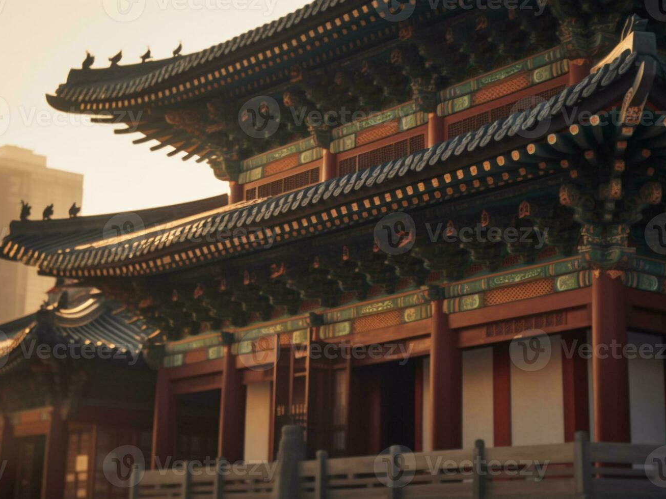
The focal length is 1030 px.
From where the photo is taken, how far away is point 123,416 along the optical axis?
22.9 meters

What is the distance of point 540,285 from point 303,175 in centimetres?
647

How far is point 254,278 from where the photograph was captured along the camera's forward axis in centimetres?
1763

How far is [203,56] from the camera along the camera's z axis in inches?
720

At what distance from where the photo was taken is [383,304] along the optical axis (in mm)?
15932

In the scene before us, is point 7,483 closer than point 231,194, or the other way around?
point 231,194

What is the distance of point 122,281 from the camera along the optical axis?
19.8m

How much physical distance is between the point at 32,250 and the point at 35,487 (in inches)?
275

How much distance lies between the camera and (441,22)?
51.6 feet

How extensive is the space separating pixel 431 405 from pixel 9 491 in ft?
45.5

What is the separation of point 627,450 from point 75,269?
11766 millimetres

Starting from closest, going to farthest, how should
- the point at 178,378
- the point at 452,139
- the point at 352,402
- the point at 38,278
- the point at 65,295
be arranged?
the point at 452,139 → the point at 352,402 → the point at 178,378 → the point at 65,295 → the point at 38,278

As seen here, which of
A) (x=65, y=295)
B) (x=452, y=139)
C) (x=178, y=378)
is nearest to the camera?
(x=452, y=139)

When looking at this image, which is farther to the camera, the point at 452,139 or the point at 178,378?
the point at 178,378

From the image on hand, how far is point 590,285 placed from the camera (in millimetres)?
12889

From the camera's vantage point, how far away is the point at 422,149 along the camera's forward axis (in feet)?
45.5

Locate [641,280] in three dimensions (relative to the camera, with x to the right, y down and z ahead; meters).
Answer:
(3.88, 0.39, 12.92)

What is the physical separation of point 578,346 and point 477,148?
11.3ft

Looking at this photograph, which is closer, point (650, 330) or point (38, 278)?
point (650, 330)

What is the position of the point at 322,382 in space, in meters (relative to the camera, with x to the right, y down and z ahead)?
(-0.16, 2.09, 16.18)

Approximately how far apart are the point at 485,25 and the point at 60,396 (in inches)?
501

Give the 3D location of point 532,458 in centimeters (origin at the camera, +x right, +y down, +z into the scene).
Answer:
(217, 228, 1122)

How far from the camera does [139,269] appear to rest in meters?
18.4
